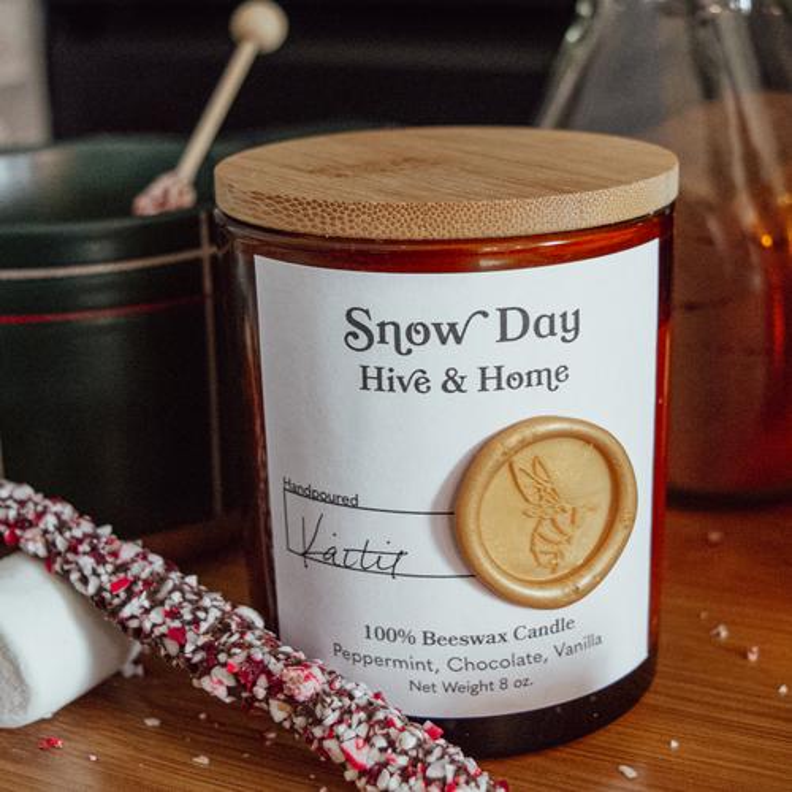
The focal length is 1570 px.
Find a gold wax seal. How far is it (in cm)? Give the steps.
Pixel: (547, 510)
Edge pixels: (502, 596), (591, 423)
Size in the image = sqrt((591 - 502)**2 + (596 - 423)**2) = 195 px
Real size ~ 3.4 cm
Distance from the camera = focal length * real size / size in the image = 1570 * 3.4 / 195 = 27.4 cm
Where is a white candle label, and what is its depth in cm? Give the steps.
Pixel: (417, 450)
Edge pixels: (445, 716), (450, 274)
Size in the image = sqrt((450 - 445)**2 + (716 - 274)**2) = 442 px
Real size ~ 7.7 cm
Distance from the camera = focal length * real size / size in the image = 1570 * 7.7 / 442 = 27.4 cm
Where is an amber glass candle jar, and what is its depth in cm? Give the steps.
Pixel: (458, 414)
Edge pixels: (415, 129), (506, 751)
Size in the image = sqrt((506 - 415)**2 + (751 - 129)**2) = 629 px
Real size ~ 11.0 cm
Distance from the camera = focal length * real size / size in the image = 1570 * 11.0 / 629 = 27.5 cm
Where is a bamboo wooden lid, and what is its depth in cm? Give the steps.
Pixel: (447, 184)
Edge pixels: (216, 187), (675, 178)
Size in the image = sqrt((675 - 216)**2 + (187 - 178)**2) = 459 px
Real size ~ 7.9 cm
Distance from the camera = focal length * real size / size in the image = 1570 * 7.9 / 459 = 27.0 cm
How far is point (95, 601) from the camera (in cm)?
29.0
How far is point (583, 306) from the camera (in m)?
0.27
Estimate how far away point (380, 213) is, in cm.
25.5
